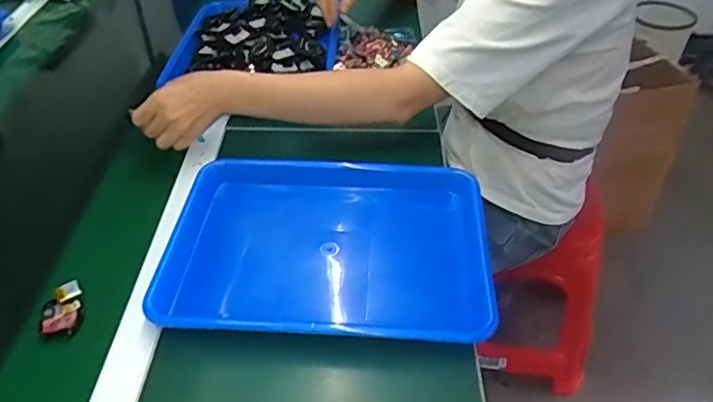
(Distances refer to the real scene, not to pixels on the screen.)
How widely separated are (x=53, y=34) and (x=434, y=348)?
1091 millimetres

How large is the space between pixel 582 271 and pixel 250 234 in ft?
2.321

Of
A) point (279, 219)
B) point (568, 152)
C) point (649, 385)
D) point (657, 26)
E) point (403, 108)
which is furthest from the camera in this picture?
point (657, 26)

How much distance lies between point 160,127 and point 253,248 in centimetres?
19.2

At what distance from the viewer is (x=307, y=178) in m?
0.707

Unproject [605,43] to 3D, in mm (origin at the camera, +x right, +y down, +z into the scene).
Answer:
(334, -211, 786)

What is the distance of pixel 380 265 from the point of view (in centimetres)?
62.0

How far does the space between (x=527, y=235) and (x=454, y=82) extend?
1.152ft

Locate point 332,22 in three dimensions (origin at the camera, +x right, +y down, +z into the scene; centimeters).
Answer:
(-3.7, -27.8, 91.3)

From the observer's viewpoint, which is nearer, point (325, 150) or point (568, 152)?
point (325, 150)

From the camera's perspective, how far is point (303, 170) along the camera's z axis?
709 millimetres

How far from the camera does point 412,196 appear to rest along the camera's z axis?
703 mm

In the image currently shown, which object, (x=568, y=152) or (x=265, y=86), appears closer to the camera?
(x=265, y=86)

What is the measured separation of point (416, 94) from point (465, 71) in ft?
0.218

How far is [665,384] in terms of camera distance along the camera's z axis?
1.256 m

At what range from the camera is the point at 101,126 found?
1395 millimetres

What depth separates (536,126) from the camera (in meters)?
0.887

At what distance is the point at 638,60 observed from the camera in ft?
4.391

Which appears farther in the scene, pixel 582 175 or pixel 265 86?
pixel 582 175

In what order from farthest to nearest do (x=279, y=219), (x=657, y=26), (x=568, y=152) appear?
(x=657, y=26), (x=568, y=152), (x=279, y=219)

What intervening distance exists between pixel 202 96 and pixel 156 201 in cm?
13.7

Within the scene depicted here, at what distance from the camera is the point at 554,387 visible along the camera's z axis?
127.8 cm

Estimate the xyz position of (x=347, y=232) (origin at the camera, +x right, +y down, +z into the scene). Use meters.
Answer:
(-0.010, 0.035, 0.659)
